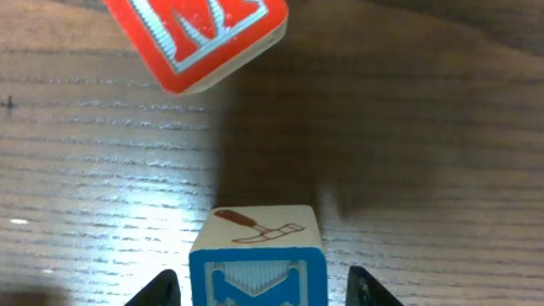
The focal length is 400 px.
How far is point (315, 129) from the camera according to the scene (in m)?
0.112

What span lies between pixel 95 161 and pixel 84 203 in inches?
0.53

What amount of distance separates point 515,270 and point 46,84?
14.6 cm

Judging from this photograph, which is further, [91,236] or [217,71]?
[91,236]

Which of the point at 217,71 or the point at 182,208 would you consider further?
the point at 182,208

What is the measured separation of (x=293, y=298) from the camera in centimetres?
8.4

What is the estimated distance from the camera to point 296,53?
0.109 meters

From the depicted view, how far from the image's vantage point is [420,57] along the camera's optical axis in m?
0.109

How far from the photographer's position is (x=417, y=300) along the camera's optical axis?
12.1 cm

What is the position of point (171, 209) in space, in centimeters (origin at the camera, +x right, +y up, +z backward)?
(-3.0, -1.7, -11.7)

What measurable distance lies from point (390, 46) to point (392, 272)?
65mm

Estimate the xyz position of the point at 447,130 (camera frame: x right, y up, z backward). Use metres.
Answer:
(0.048, 0.006, -0.112)

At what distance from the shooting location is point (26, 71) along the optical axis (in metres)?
0.111

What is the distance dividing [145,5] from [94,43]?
39 millimetres

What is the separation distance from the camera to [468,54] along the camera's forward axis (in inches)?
4.26

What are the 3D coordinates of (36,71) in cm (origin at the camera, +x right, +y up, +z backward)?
(-6.7, 2.3, -11.1)

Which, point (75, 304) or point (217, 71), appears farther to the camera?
point (75, 304)

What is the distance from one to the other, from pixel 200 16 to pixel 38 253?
9.3 centimetres

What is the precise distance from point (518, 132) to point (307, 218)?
0.063 m

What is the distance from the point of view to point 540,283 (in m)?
0.119

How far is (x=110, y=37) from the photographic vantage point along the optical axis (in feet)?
0.356
